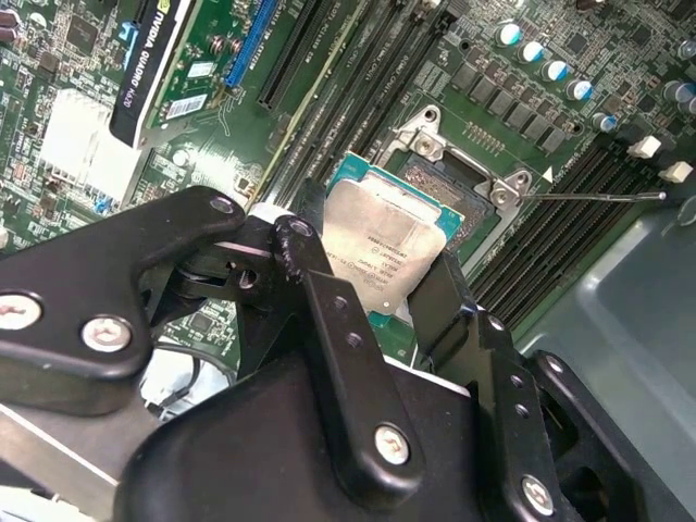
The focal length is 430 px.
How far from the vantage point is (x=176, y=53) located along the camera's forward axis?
134mm

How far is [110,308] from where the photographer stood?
65 mm

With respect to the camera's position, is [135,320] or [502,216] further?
[502,216]

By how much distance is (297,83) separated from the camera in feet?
0.660

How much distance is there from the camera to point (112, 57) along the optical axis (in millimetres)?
201

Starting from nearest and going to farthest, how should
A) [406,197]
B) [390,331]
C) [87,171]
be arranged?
[406,197] → [87,171] → [390,331]

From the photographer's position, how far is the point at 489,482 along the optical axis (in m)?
0.071

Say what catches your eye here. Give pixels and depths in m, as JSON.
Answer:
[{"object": "open socket", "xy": [450, 179], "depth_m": 0.215}, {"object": "cpu", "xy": [394, 243], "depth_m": 0.146}]

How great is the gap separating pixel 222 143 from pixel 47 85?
0.088 meters

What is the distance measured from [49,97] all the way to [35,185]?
0.049m

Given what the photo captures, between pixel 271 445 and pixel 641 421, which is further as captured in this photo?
pixel 641 421

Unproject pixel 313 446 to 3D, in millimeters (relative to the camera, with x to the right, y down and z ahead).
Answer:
(-5, 28, 65)

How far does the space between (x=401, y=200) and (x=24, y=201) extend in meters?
0.216

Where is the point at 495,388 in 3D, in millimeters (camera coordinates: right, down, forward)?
(31, 28, 90)

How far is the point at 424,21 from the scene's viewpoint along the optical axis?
0.185 metres

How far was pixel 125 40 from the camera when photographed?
0.197m

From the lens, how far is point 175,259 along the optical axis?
0.089m

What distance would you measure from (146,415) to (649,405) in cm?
18.6
